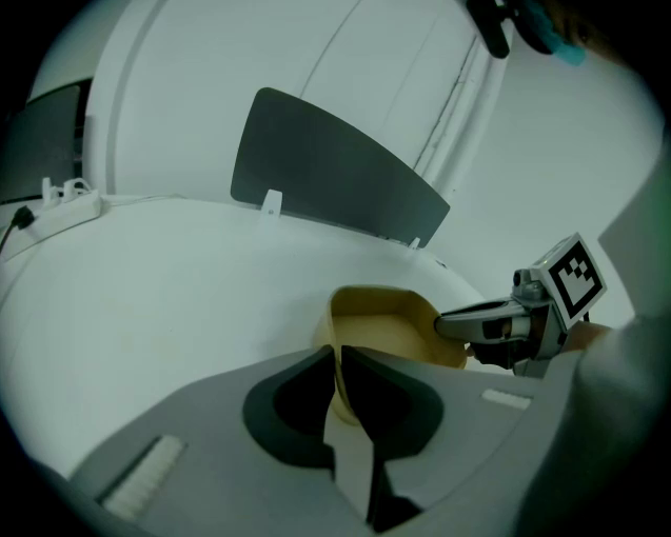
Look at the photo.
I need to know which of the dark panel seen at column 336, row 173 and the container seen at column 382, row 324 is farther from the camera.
dark panel
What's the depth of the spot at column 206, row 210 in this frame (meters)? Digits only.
0.252
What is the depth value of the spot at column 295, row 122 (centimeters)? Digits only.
23.9
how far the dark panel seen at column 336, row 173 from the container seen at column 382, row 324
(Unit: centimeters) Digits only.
34.1
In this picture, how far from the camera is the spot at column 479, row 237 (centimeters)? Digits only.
63.4
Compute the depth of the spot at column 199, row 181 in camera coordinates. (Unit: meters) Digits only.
0.300
